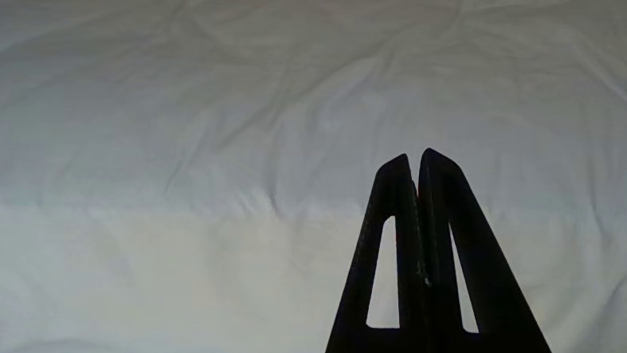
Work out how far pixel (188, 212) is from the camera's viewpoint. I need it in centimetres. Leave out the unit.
40.0

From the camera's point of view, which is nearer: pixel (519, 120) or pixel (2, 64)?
pixel (519, 120)

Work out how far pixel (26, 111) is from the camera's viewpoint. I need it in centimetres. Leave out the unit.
46.3

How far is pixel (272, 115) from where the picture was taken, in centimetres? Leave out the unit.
42.4

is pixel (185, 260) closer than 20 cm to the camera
no

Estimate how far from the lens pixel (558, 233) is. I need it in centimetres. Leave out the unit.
35.3

